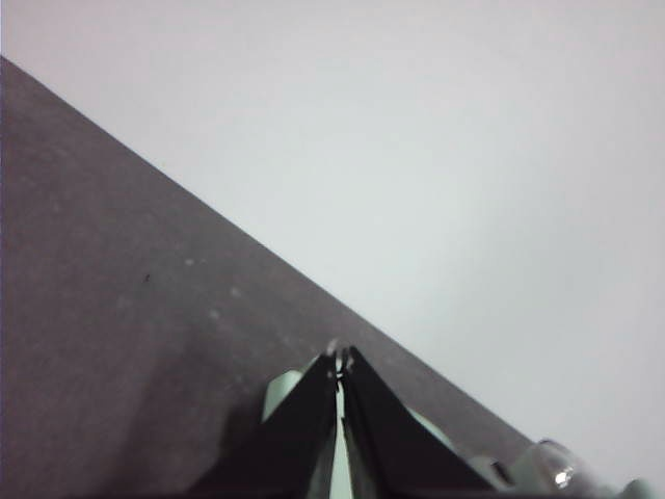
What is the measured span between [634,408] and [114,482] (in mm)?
1008

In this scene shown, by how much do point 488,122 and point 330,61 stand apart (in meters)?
0.26

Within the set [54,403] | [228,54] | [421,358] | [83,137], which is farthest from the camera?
[421,358]

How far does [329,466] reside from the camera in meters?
0.11

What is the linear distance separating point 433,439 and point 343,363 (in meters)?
0.04

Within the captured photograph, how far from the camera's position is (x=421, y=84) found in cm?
70.2

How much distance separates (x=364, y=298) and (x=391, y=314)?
59mm

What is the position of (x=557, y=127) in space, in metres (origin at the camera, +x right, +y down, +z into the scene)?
(0.341, -0.193, 0.744)

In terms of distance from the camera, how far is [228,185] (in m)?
0.72

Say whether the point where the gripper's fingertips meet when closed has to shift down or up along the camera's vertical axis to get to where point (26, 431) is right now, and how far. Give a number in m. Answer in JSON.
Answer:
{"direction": "down", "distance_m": 0.074}

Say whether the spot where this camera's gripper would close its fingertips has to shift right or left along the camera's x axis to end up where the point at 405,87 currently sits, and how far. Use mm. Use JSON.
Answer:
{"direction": "right", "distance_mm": 96}

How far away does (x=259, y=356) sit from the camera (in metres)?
0.50

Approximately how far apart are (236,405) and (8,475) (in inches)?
7.34

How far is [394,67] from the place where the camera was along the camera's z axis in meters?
0.69

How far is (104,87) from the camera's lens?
65.5 centimetres

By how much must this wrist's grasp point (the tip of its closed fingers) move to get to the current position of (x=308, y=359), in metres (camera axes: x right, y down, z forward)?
(-0.039, 0.101, 0.441)

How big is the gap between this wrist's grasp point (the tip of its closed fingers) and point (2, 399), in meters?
0.25

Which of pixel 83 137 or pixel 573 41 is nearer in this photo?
pixel 83 137

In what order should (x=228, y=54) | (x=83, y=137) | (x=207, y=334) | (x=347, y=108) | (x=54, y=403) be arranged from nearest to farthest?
(x=54, y=403) → (x=207, y=334) → (x=83, y=137) → (x=228, y=54) → (x=347, y=108)

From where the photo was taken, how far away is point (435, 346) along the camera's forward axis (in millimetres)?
860

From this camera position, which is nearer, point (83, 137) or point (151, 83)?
point (83, 137)

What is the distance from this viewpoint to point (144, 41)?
0.64 metres

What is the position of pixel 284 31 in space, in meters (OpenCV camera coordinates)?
(-0.078, -0.303, 0.657)

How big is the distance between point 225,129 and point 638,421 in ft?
3.21

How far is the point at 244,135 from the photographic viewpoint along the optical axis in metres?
0.70

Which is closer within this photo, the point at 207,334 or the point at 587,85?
the point at 207,334

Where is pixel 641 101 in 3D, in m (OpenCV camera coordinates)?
(0.473, -0.234, 0.743)
